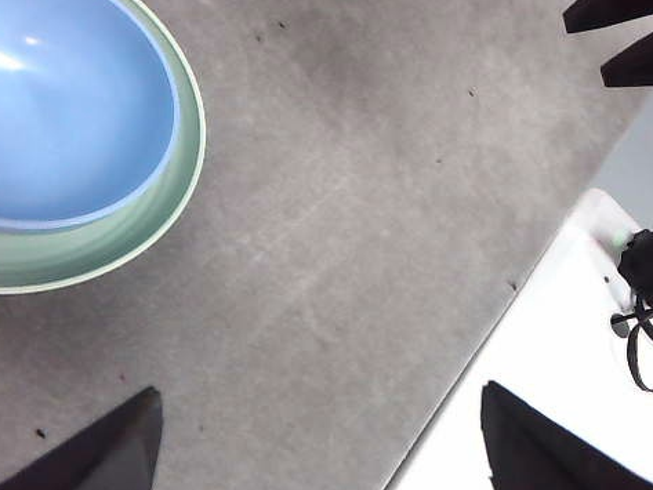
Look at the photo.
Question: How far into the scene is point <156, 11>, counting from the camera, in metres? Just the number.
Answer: 0.389

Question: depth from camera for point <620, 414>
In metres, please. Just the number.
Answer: 0.463

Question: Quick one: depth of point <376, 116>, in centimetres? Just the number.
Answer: 45.2

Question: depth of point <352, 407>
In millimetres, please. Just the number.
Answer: 365

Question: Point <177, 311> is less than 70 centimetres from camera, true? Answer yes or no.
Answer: yes

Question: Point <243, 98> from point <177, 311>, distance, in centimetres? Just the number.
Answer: 14.7

